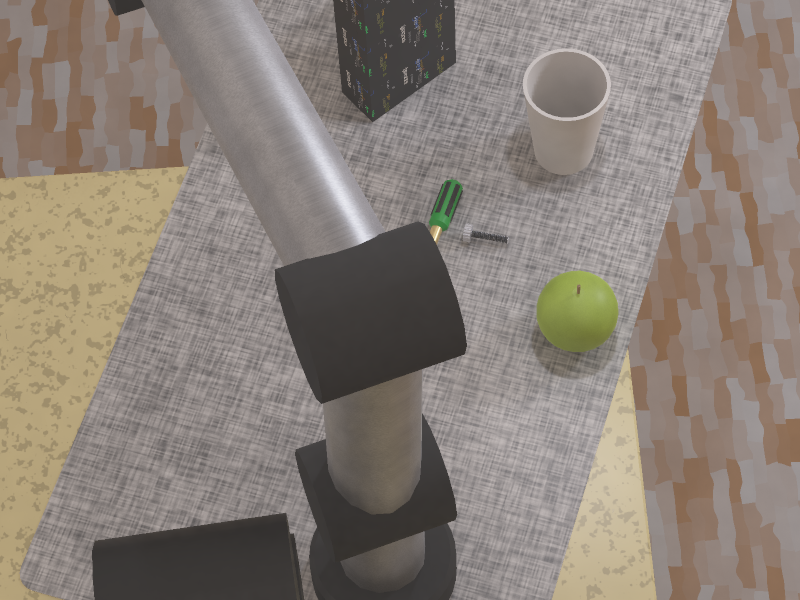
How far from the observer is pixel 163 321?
1865mm

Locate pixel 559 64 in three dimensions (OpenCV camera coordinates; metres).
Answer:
(0.124, -0.184, 1.878)

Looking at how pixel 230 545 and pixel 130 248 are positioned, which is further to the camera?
pixel 130 248

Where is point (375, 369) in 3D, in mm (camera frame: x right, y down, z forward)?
(-14, 39, 1345)

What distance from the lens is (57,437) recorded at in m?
1.819

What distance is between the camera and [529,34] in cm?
198.9

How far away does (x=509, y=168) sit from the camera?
192.4 cm

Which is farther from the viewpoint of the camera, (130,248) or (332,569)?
(130,248)

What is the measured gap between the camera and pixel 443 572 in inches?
67.54

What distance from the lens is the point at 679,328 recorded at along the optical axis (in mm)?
2540

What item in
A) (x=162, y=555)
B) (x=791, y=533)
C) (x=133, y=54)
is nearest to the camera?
(x=162, y=555)

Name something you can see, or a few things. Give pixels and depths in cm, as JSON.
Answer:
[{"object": "cup", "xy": [565, 97], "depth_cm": 191.0}]

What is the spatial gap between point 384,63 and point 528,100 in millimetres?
126

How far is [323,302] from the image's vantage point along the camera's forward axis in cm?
133.0

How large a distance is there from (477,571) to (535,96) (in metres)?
0.386

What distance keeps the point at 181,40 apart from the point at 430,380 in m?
0.448

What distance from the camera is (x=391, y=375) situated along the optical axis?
4.460 feet

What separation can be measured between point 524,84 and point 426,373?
0.771 feet
